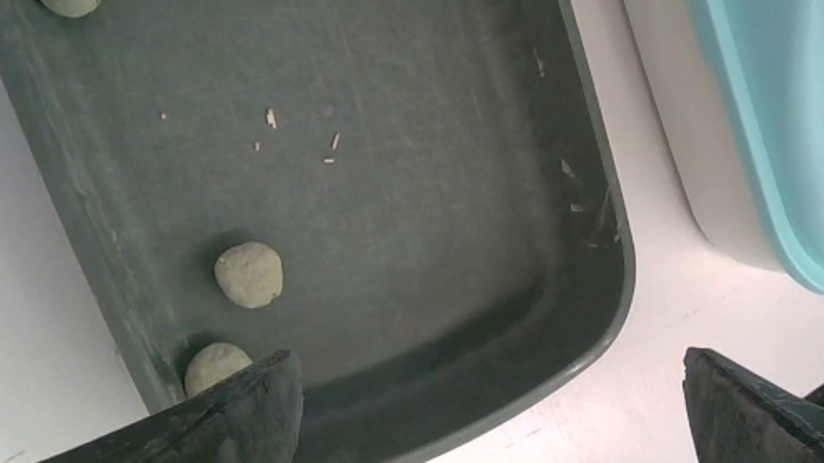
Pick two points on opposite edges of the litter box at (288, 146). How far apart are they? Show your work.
True size ≈ 25.5 cm
Opposite edges: (62, 217), (576, 56)
Size in pixels = √((576 - 62)² + (217 - 56)²) = 539 px
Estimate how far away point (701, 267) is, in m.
0.482
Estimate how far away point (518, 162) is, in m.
0.400
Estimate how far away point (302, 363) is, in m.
0.338
